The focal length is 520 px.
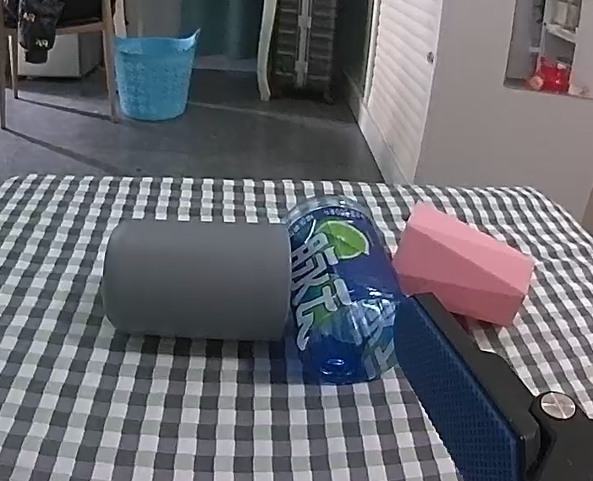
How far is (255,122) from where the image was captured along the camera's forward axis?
209.8 cm

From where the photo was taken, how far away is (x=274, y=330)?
0.950 feet

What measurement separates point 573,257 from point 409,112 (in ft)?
3.510

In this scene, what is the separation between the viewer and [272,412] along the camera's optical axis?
27.3 cm

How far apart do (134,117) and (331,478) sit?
1.978 m

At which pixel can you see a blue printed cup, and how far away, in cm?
[339,301], 26.6 cm

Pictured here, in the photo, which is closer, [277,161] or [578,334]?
[578,334]

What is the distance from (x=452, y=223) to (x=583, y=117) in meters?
1.209

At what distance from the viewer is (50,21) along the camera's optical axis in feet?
4.806

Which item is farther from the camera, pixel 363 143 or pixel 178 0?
pixel 178 0

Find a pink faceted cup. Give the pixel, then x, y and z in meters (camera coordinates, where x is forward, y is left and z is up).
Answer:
(463, 276), at (0.333, -0.111, -0.026)

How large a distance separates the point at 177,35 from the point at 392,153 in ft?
5.063

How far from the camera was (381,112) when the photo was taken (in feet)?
5.991

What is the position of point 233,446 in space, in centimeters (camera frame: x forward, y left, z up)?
(25.0, 2.7, -10.6)

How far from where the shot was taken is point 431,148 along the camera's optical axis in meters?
1.310

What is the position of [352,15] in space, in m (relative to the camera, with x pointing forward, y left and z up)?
(2.308, -0.299, 1.043)

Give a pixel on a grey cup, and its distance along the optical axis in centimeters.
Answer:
(195, 281), 27.6 centimeters

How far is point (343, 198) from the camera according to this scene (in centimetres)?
34.6

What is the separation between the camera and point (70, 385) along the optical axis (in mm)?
263

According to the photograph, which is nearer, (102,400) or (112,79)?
(102,400)
